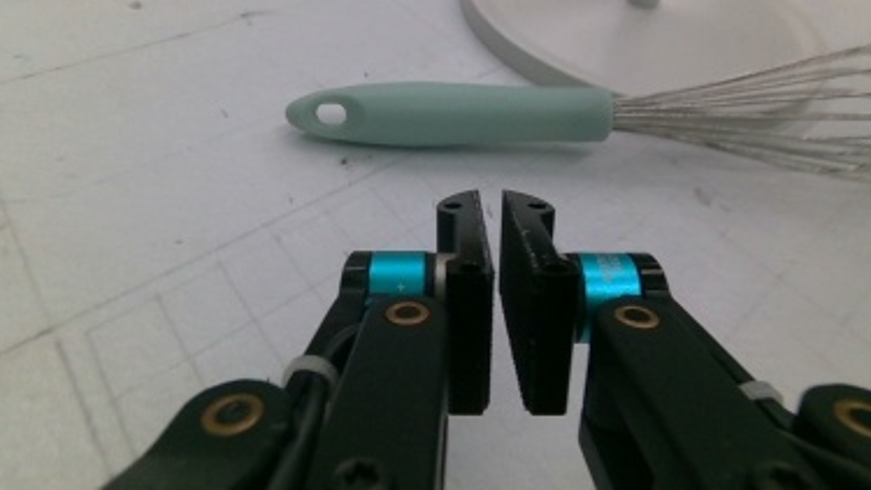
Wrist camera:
At its longest, the mint-green handle measures roughly thirteen centimetres.
